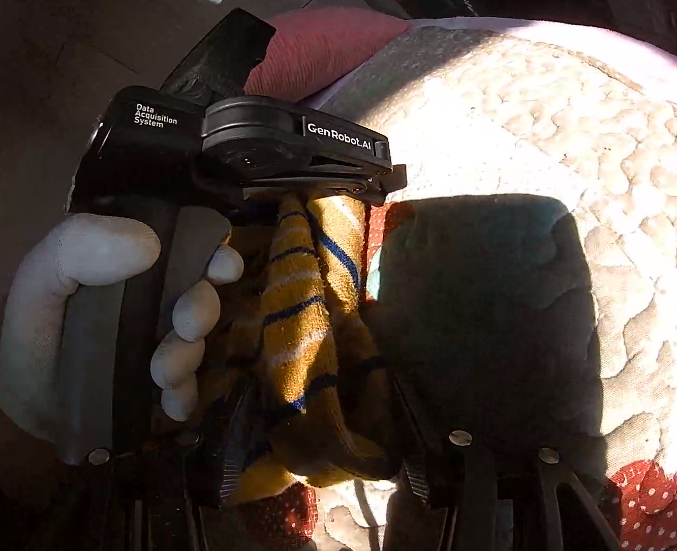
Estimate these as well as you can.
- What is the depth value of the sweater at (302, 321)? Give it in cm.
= 11.7
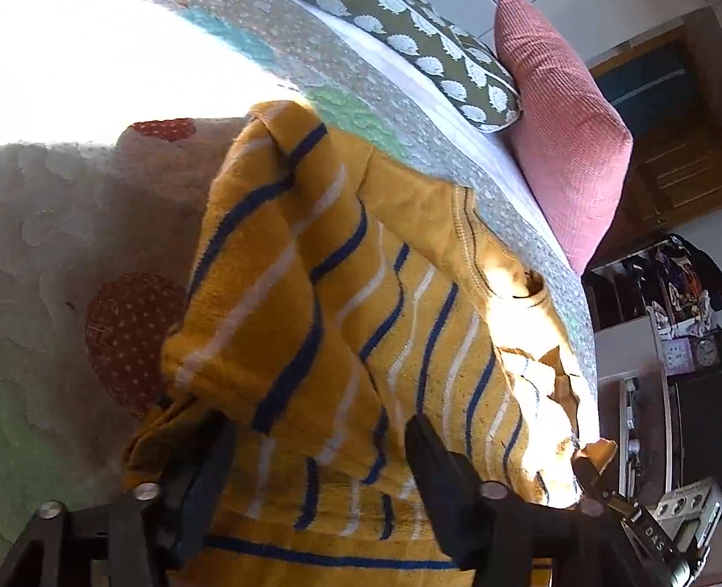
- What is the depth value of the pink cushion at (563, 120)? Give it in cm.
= 35.7
